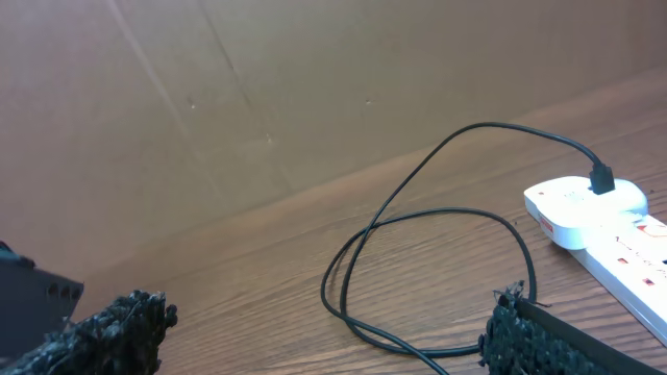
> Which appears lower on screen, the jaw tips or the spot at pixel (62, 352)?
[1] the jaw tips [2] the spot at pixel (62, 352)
2
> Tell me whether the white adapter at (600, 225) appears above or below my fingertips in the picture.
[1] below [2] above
2
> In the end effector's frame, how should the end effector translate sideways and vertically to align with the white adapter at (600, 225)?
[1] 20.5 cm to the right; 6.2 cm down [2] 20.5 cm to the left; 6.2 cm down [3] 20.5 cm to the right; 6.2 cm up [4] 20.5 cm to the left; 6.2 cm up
1
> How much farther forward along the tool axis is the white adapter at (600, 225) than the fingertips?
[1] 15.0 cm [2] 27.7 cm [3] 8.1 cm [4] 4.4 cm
1
